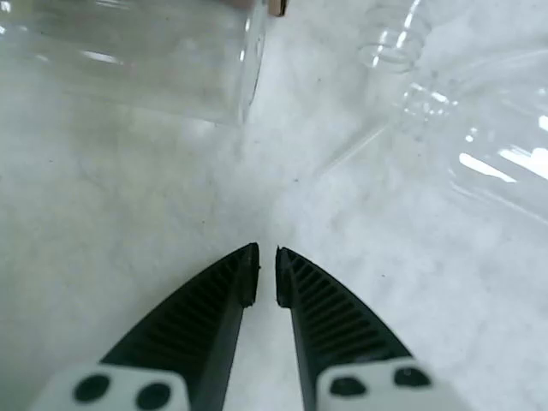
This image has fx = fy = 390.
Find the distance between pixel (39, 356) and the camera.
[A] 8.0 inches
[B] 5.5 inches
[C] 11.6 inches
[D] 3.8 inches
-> B
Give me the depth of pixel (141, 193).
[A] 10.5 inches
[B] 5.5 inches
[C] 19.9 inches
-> B
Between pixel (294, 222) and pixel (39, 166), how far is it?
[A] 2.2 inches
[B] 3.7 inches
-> B
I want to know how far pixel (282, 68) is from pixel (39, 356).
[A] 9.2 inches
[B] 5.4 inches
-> B
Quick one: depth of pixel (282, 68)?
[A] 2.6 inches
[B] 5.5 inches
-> B
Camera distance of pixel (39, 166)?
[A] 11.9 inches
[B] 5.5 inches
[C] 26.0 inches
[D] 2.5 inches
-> B
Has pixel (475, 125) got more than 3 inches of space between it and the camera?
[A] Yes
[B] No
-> A
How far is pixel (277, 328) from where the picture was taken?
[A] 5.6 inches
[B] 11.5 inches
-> A
